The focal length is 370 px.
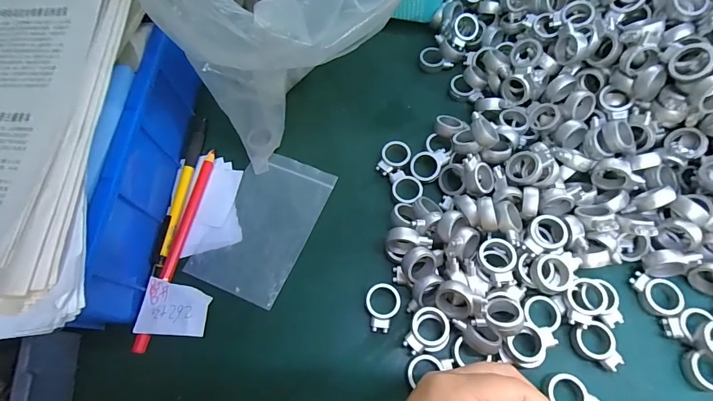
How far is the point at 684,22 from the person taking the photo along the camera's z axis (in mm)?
282

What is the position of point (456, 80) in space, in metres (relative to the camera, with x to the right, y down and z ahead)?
(0.095, -0.115, 0.352)

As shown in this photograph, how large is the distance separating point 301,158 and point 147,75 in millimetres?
133

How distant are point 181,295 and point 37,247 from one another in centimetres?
10.3

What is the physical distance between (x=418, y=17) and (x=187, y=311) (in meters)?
0.349

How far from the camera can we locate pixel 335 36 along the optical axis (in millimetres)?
237

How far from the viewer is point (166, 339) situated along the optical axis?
276 mm

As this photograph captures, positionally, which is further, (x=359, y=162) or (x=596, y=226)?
(x=359, y=162)

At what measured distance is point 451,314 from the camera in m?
0.262

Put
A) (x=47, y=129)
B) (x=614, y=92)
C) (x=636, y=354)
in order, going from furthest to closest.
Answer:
(x=614, y=92) > (x=636, y=354) > (x=47, y=129)

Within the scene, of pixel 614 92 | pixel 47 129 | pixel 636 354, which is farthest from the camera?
pixel 614 92

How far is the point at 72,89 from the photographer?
0.218 metres

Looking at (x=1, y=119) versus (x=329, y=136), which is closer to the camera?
(x=1, y=119)

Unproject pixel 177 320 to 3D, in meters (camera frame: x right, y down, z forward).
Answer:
(-0.132, 0.088, 0.271)

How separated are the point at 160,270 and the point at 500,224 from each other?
265 mm

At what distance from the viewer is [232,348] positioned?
0.894ft

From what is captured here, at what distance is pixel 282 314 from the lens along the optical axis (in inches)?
11.00

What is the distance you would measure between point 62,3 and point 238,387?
0.932 feet

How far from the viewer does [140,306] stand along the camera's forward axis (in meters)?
0.278

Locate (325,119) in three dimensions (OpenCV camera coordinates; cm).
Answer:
(-3.1, -7.9, 35.9)

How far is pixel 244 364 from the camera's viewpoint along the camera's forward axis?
0.887ft

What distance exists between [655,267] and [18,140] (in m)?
0.431
